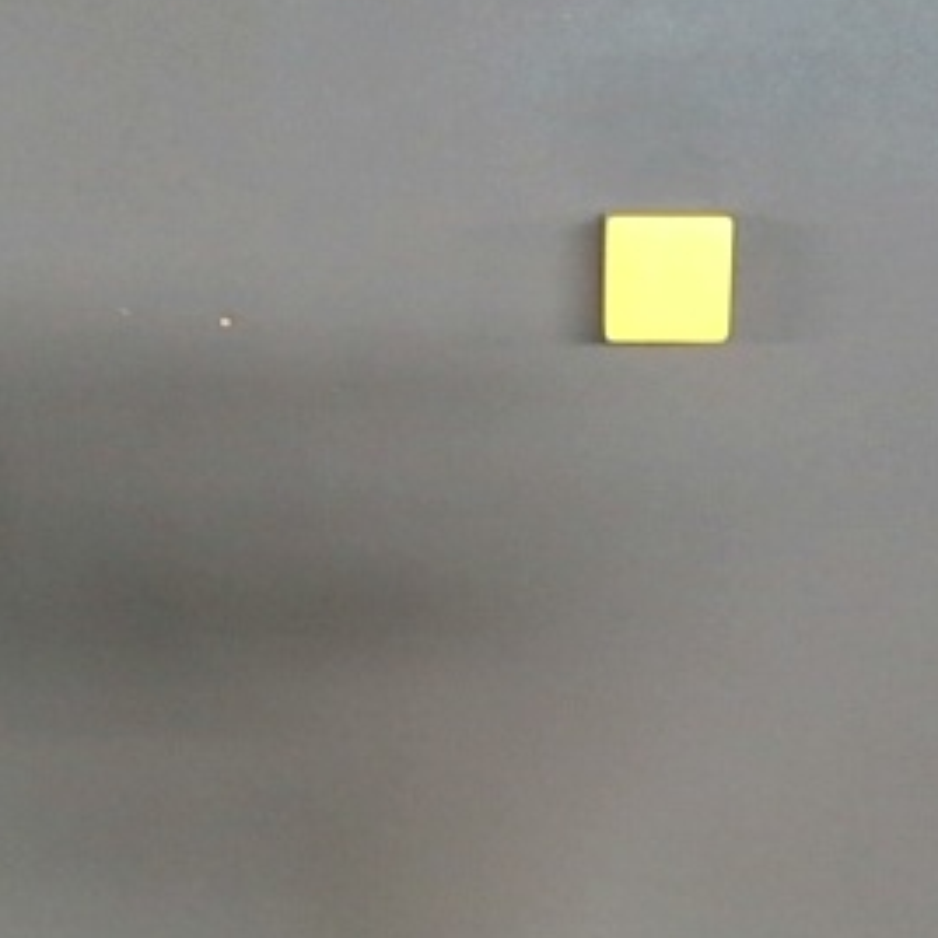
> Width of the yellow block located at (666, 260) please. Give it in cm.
4.9
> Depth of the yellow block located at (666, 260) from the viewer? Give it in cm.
54.1
